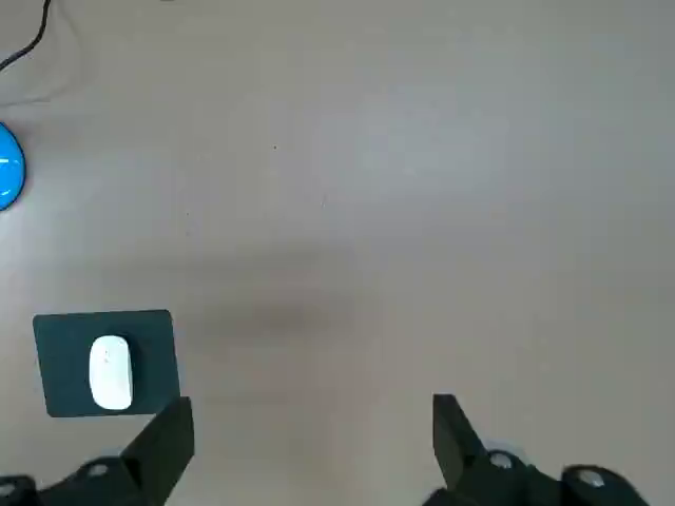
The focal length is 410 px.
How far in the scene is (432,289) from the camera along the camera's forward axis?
1.923ft

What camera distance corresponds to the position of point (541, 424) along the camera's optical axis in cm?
61.6

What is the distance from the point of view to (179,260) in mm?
586

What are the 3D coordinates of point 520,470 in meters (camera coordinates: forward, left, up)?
(0.092, -0.041, -0.049)

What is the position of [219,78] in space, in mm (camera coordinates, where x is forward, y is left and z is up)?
(546, 160, 237)

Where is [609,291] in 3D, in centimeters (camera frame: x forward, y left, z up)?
(58.2, -38.8, -5.3)

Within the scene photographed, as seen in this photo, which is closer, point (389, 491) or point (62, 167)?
point (62, 167)

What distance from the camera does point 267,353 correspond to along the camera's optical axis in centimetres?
60.6

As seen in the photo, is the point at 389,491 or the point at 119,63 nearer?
the point at 119,63

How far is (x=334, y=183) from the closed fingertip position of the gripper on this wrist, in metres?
0.437

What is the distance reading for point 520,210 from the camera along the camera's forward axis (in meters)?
0.567

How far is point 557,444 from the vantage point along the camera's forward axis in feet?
2.036

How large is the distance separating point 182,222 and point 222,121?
0.151 m

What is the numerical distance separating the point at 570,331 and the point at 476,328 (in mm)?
137

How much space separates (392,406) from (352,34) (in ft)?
1.738

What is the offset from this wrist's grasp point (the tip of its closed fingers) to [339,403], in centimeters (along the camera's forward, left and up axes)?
(46.1, -0.9, -17.0)

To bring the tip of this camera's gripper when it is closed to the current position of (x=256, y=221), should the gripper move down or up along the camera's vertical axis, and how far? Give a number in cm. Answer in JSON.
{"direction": "up", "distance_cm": 10.1}

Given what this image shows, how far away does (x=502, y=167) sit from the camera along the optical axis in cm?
55.8

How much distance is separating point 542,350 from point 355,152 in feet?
1.300

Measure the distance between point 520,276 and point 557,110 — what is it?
0.231 meters

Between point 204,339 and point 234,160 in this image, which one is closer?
point 234,160

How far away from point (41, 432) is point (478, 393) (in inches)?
26.63

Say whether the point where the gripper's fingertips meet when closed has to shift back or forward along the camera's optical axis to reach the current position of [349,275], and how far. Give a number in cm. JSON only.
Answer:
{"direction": "forward", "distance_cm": 43.0}

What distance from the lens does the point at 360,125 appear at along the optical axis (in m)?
0.553

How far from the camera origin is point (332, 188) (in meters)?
0.566
